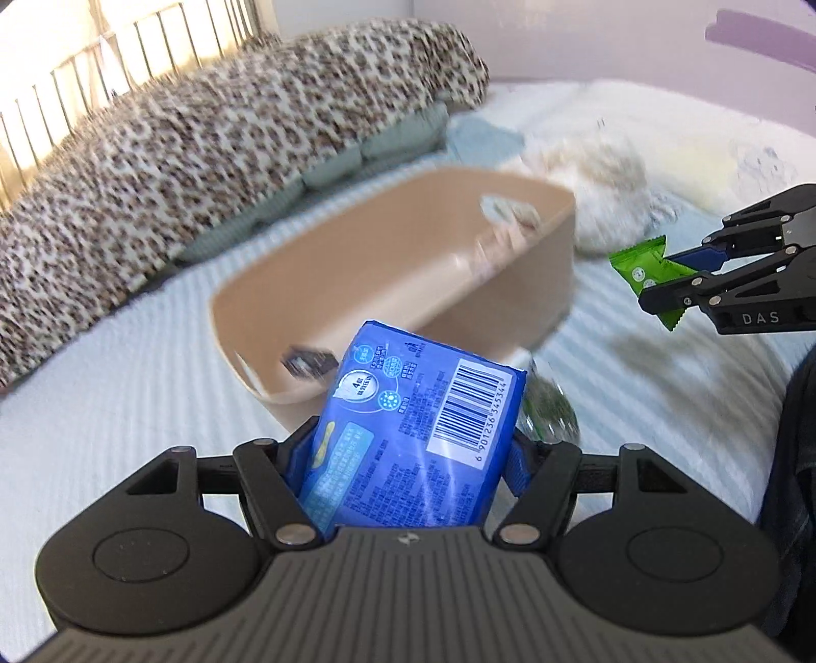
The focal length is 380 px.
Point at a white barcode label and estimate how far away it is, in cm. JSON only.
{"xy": [470, 413], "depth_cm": 11.5}
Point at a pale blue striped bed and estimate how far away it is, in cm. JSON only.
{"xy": [128, 408], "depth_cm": 36.3}
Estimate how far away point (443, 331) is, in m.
0.214
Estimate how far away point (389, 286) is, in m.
0.418
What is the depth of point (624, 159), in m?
0.326
